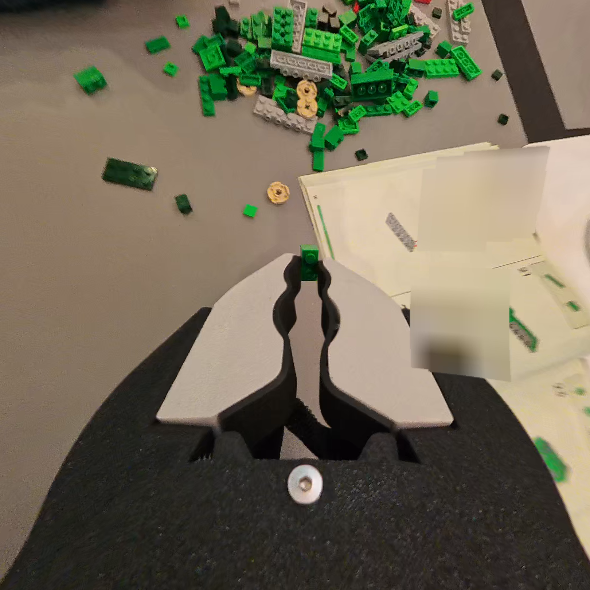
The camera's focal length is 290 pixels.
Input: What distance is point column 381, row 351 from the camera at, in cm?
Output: Somewhere near 8.0 cm.
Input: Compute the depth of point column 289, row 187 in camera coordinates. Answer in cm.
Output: It's roughly 22.0 cm from the lens.
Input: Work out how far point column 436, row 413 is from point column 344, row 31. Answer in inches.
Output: 12.0 in
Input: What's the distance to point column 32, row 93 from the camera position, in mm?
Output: Depth: 207 mm.
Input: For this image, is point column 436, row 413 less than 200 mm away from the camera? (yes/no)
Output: Yes.
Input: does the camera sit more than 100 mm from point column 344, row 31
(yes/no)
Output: Yes.
